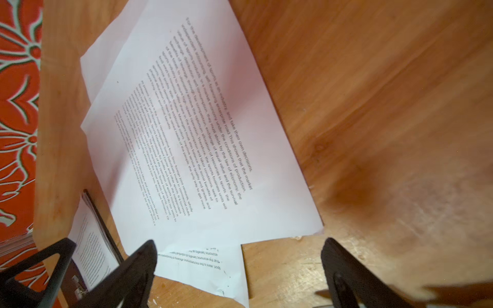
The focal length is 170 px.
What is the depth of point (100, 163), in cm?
27.0
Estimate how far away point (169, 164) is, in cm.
18.6
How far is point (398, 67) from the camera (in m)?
0.086
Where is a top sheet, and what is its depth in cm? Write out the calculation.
Pixel: (197, 170)
Endpoints: (140, 16), (226, 246)
Size in the image = sqrt((226 - 140)**2 + (246 - 16)**2) = 246 px
Actual size ~ 22.7 cm
Distance = focal length * actual size / size in the image = 170 * 22.7 / 246 = 15.7 cm
